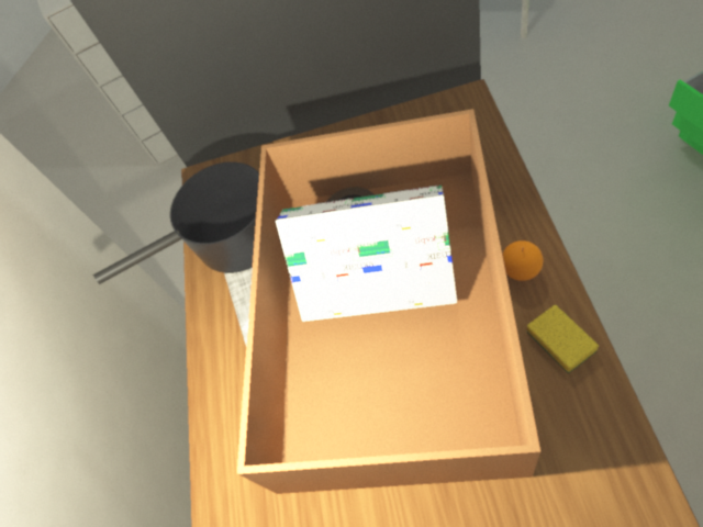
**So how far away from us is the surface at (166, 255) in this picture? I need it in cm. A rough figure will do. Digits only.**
239

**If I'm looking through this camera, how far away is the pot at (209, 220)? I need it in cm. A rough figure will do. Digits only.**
123

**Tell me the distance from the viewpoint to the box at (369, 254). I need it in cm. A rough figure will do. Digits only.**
95

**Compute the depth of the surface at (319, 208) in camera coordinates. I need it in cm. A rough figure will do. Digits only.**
96

